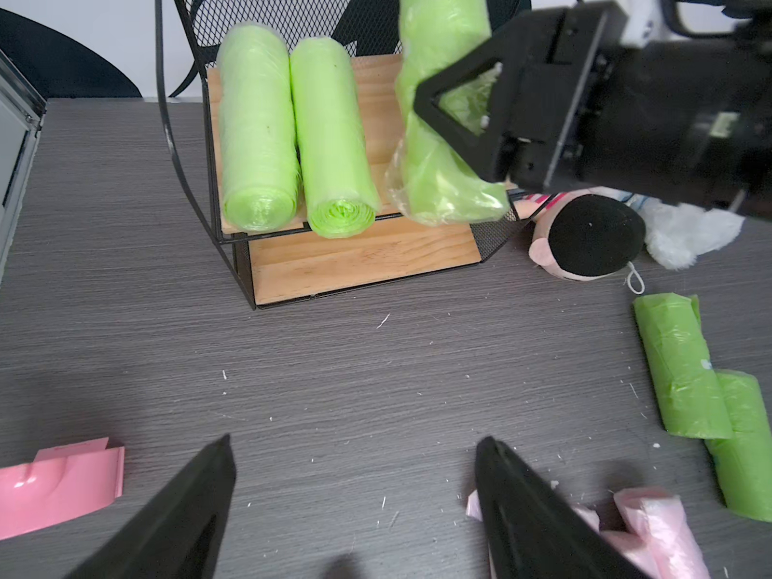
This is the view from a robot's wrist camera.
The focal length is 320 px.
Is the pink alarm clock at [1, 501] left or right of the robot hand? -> Left.
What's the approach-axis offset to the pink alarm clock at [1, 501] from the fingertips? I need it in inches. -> 2.5 inches.
